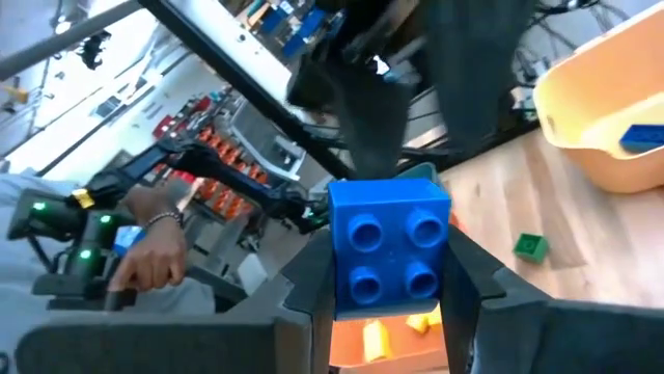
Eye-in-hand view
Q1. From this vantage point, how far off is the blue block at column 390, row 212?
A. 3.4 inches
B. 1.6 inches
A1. A. 3.4 inches

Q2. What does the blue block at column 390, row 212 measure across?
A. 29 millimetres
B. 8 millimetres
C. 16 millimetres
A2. A. 29 millimetres

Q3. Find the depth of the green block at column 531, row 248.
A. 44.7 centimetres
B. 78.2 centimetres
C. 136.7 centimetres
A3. A. 44.7 centimetres

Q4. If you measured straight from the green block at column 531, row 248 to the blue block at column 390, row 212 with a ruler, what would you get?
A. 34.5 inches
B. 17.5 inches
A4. B. 17.5 inches

